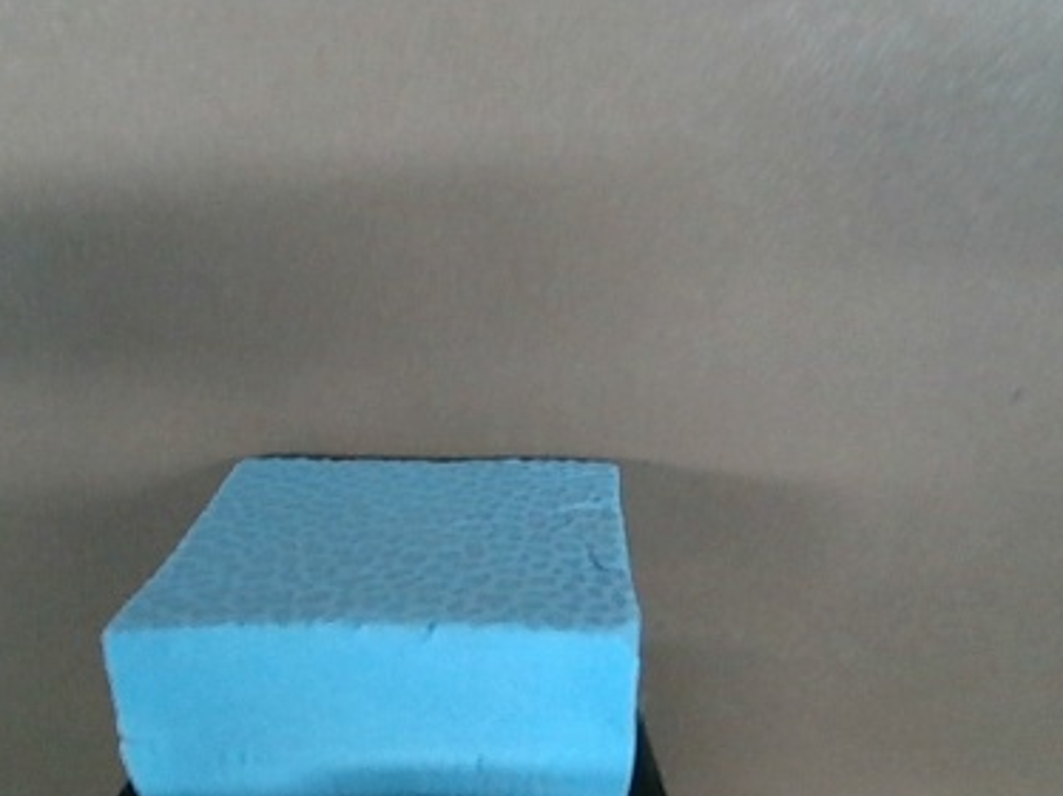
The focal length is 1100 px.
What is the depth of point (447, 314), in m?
0.168
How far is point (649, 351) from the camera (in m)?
0.167
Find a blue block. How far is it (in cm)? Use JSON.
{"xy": [373, 672], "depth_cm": 12.2}
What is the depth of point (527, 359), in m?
0.169
